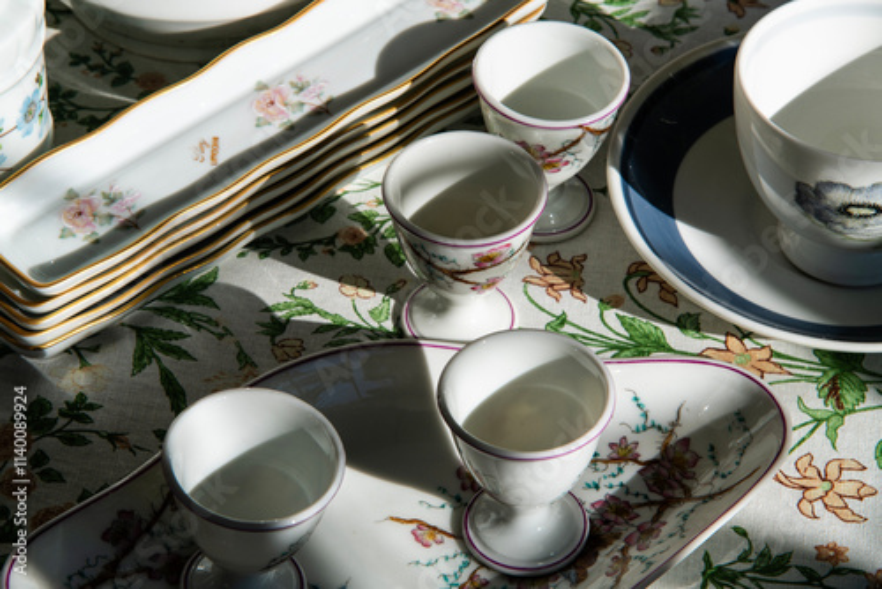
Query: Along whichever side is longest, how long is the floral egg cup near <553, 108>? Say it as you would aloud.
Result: seventy-two millimetres
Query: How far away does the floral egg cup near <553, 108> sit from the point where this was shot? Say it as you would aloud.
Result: five hundred eighty-six millimetres
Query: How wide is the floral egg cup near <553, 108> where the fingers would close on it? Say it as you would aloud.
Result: forty-eight millimetres
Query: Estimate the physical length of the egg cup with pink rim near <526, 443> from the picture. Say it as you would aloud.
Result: sixty-eight millimetres
